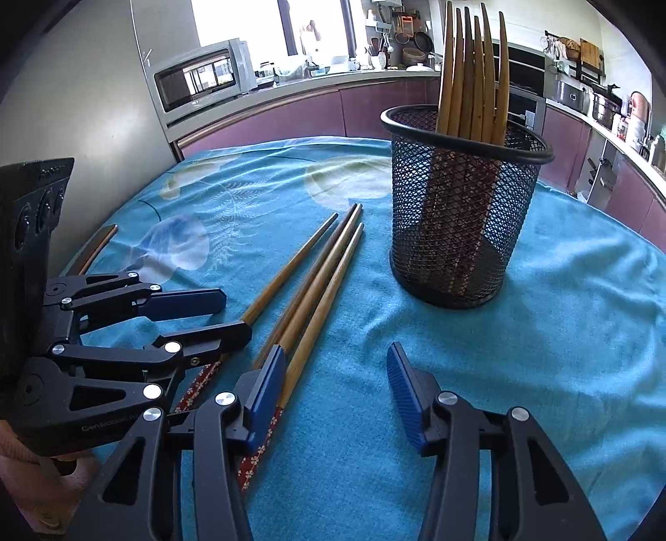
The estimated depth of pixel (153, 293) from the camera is 0.13 m.
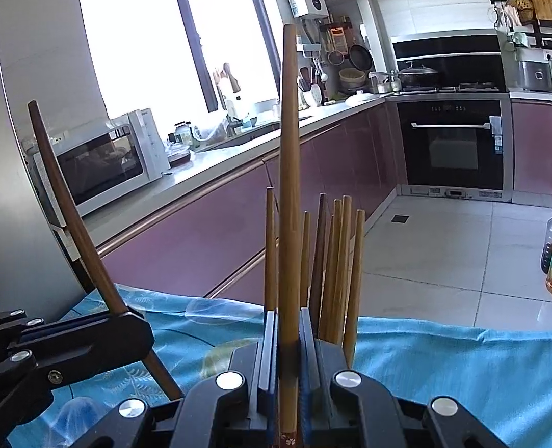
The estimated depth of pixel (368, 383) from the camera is 0.07 m.
